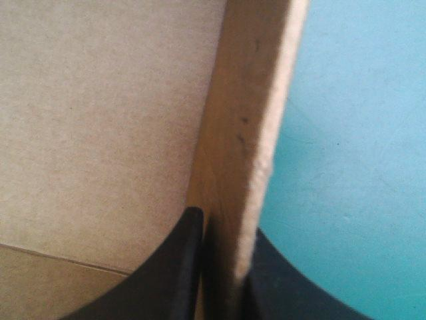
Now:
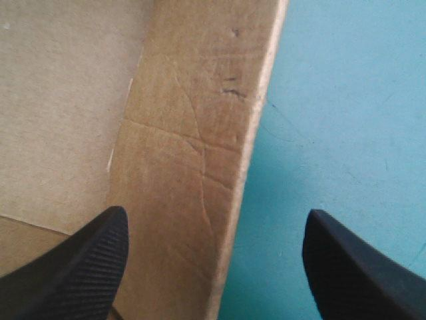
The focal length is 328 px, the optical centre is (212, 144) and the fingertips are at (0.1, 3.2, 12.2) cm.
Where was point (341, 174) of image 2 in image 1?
[371, 181]
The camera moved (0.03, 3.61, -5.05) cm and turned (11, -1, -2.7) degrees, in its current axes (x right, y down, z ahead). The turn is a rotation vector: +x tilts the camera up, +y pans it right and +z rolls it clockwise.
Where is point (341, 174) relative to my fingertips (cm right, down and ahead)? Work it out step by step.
In image 1: (371, 181)
Lens distortion: small
Corrected for the turn = (371, 181) rotated by (-11, 1, 2.7) degrees = (382, 256)
Shift in y = 256 - 174 = 82 px
Pixels from centre = 256 - 144 = 112 px
Depth = (focal length * move down - pixels from centre * move ahead) / shift = (328 * 3.61 - 112 * (-5.05)) / 82 = (1184.08 - (-565.6)) / 82 = 1749.68 / 82 = 21.3 cm
Right of the camera = (x - centre x) * depth / focal length = (341 - 212) * 21.3 / 328 = 8.4 cm
Down from the camera = (y - centre y) * depth / focal length = (174 - 144) * 21.3 / 328 = 1.9 cm
Offset = (right, down, depth) - fingertips = (8.4, 1.9, 21.3) - (0.1, 3.2, 12.2) = (8.3, -1.3, 9.1) cm
Between the fingers? no
